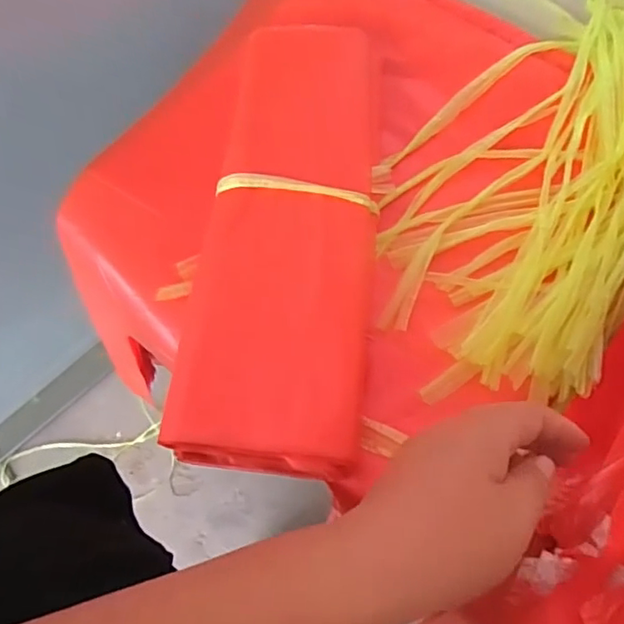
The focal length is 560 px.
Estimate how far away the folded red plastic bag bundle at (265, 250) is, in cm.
40.8
